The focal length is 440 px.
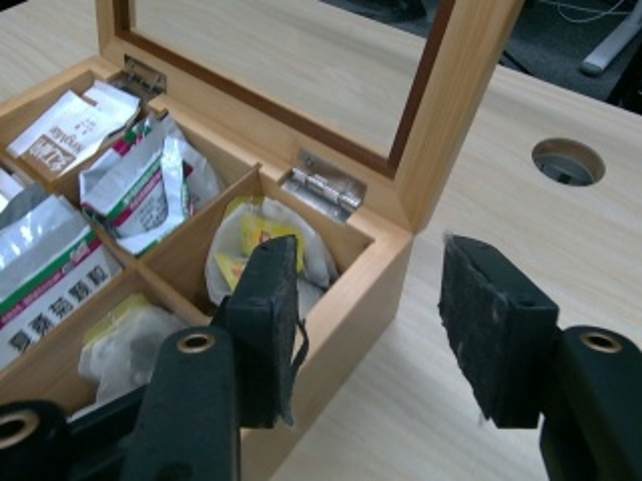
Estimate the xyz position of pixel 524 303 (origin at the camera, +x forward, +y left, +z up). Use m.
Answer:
(0.072, -0.034, -0.011)

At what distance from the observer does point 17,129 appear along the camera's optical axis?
0.24 meters

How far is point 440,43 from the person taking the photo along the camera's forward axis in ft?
0.47

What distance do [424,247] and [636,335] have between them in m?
0.12

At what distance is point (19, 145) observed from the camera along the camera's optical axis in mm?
246

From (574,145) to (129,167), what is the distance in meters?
0.30

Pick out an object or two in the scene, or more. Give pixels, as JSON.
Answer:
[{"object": "yellowish tea bag", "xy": [253, 235]}]

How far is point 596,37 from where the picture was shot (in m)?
1.53

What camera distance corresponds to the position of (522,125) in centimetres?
33.2

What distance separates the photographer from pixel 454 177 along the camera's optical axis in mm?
301

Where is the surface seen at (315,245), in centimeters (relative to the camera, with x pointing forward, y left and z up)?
(19.8, 0.2, -0.2)

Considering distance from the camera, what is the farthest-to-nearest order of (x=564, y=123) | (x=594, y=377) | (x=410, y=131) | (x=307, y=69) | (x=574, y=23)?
(x=574, y=23), (x=307, y=69), (x=564, y=123), (x=410, y=131), (x=594, y=377)

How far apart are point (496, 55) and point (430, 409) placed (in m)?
0.16

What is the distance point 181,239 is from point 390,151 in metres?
0.10

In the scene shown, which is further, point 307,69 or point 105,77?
point 307,69

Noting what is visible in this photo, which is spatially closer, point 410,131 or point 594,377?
point 594,377

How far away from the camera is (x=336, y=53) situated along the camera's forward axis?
0.40 metres

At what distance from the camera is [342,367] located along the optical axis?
0.20 metres
